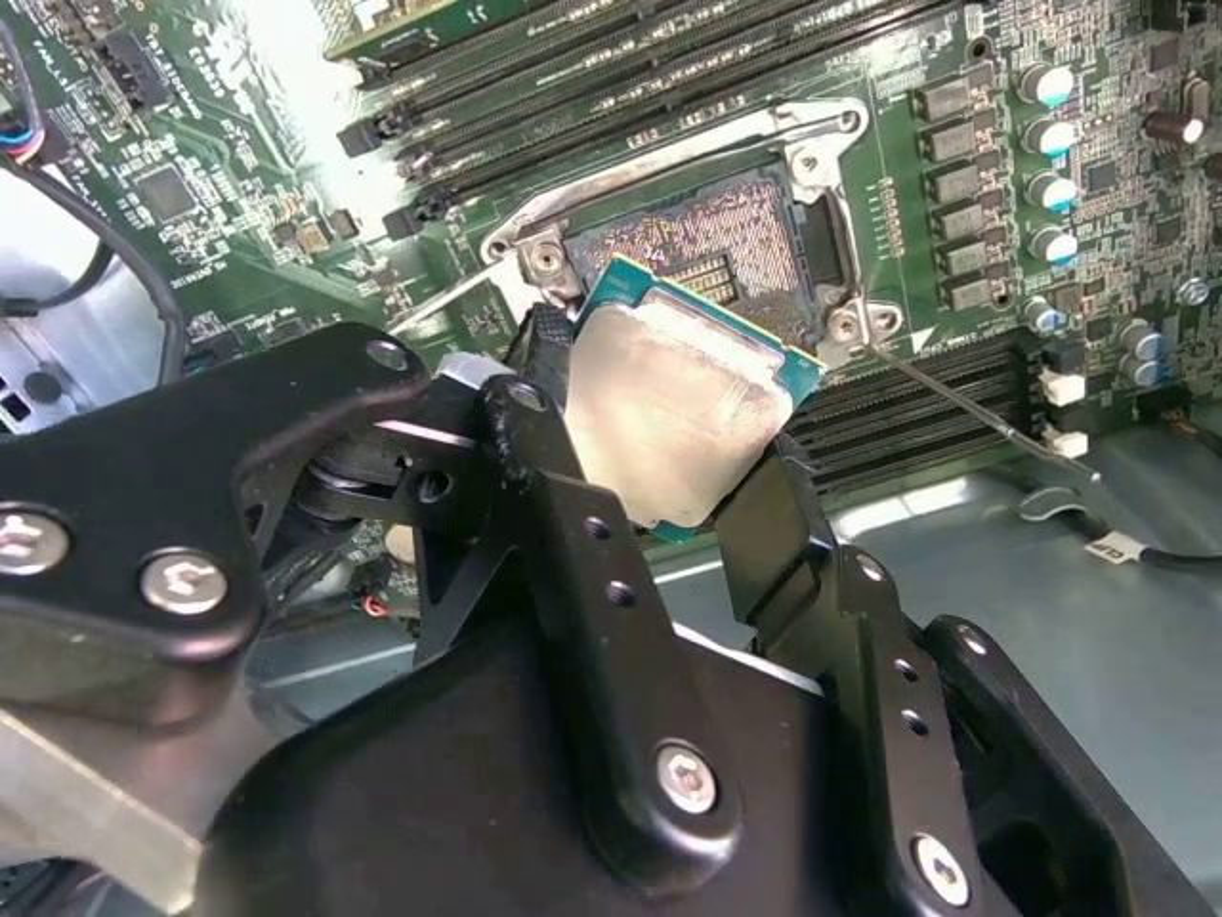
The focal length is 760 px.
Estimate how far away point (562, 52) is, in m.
0.174
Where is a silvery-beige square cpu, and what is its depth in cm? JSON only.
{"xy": [678, 402], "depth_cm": 14.0}
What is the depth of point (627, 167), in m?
0.189
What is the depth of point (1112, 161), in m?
0.189
